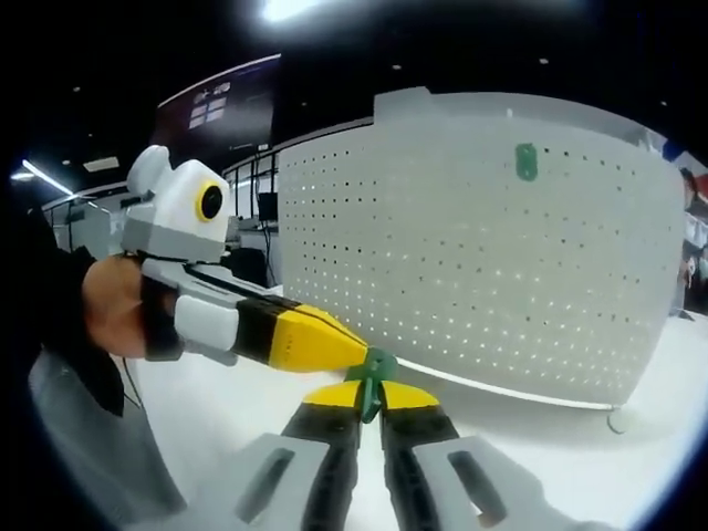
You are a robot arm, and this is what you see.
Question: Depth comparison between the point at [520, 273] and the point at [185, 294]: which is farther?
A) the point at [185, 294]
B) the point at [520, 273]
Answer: B

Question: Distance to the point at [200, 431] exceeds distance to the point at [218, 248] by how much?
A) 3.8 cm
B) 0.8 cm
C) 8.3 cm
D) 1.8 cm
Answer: A

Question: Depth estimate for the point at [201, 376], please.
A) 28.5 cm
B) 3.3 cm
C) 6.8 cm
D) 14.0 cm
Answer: A

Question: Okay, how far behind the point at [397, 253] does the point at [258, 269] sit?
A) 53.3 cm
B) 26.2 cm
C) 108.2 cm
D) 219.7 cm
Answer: D

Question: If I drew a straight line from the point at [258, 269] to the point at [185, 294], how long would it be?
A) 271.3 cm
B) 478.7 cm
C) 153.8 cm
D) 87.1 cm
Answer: A

